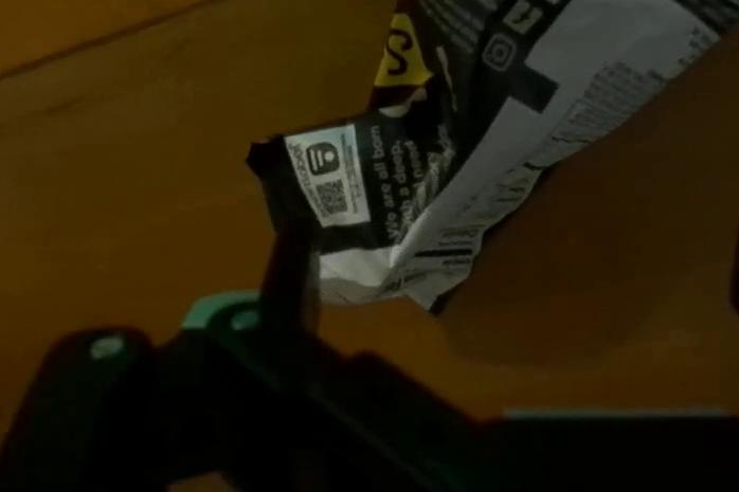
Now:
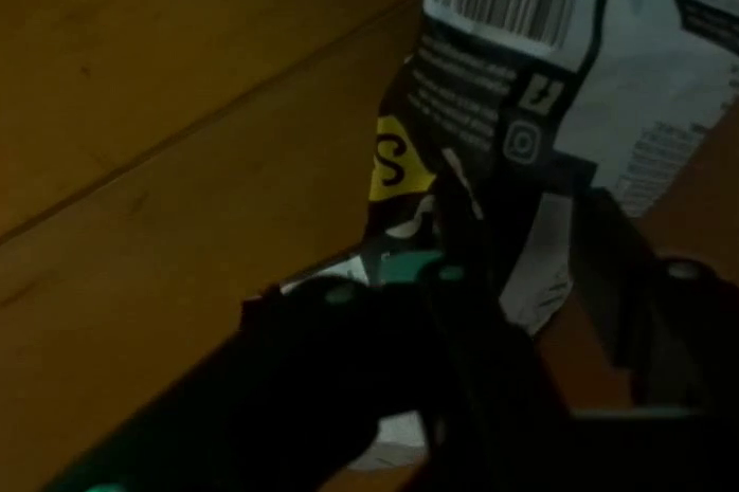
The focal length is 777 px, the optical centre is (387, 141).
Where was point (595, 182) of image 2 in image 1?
[554, 99]
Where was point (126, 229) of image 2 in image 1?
[164, 67]
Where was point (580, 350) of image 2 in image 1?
[525, 249]
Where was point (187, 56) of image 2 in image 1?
out of view
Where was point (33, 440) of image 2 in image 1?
[55, 230]
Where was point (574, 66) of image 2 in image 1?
out of view
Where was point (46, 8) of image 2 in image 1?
out of view
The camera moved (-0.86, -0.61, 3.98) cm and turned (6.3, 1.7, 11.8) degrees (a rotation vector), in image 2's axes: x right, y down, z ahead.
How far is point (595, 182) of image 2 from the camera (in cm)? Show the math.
Match in image 1: (554, 99)
Lens distortion: small
With the camera's turn undone = (554, 99) rotated by (-6.3, -1.7, -11.8) degrees = (527, 153)
Shift in x = 527 - 595 = -68 px
Pixels from centre = 527 - 387 = 140 px
Depth = (focal length * move right - pixels from centre * move ahead) / shift = (777 * (-0.86) - 140 * 3.98) / (-68) = (-668.22 - 557.2) / (-68) = -1225.42 / (-68) = 18.0 cm
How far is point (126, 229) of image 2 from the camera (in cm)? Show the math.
Match in image 1: (164, 67)
Lens distortion: small
With the camera's turn undone = (164, 67) rotated by (-6.3, -1.7, -11.8) degrees = (137, 202)
Shift in y = 202 - 229 = -27 px
Pixels from centre = 202 - 141 = 61 px
Depth = (focal length * move down - pixels from centre * move ahead) / shift = (777 * (-0.61) - 61 * 3.98) / (-27) = (-473.97 - 242.78) / (-27) = -716.75 / (-27) = 26.5 cm
